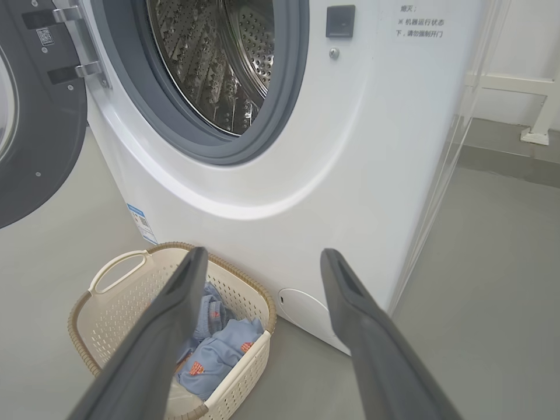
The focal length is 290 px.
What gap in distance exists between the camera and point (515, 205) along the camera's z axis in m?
0.790

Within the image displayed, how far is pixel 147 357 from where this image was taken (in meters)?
0.061

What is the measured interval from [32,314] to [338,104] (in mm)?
744

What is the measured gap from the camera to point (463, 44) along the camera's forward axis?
194 mm

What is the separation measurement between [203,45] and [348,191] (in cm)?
55.0

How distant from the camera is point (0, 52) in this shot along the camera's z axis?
1.155ft

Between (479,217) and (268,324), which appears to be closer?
(268,324)

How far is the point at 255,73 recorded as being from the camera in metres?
0.690

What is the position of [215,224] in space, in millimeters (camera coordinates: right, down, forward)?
(-107, 24, 464)

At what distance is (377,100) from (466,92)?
60 mm

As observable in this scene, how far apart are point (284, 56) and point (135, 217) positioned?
0.547m

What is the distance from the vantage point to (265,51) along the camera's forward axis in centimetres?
65.4

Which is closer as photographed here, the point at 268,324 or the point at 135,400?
the point at 135,400

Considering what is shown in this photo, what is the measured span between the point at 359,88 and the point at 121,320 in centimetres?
51.4

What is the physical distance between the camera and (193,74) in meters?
0.622

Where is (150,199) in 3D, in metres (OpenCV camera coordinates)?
(-0.261, -0.021, 0.559)

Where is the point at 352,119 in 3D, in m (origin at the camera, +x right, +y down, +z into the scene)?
(0.062, -0.078, 0.260)

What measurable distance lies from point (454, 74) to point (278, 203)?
0.220 metres

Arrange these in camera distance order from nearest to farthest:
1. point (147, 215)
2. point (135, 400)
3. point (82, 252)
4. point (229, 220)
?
point (135, 400) → point (229, 220) → point (147, 215) → point (82, 252)

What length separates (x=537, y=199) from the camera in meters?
0.810

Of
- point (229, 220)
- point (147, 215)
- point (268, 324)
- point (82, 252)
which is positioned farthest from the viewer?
point (82, 252)

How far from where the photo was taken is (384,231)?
0.966 feet

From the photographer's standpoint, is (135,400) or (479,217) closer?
(135,400)
